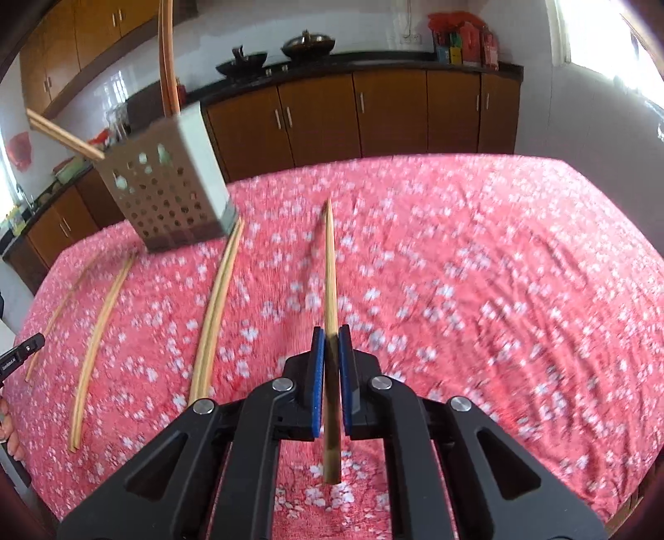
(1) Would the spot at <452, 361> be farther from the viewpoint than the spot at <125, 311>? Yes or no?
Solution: No
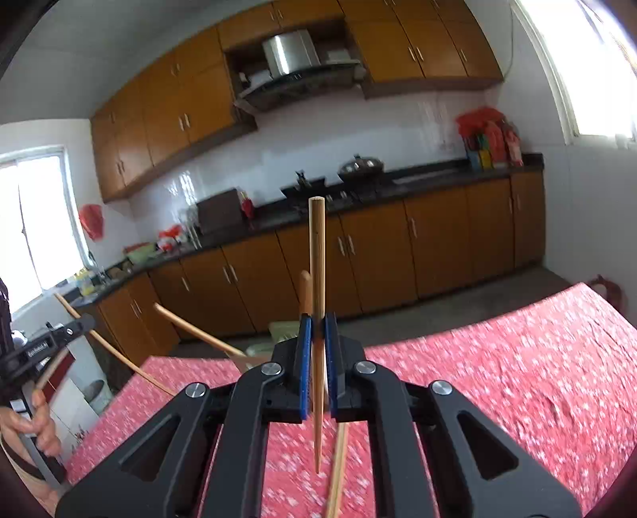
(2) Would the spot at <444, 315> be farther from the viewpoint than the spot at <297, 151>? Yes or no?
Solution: No
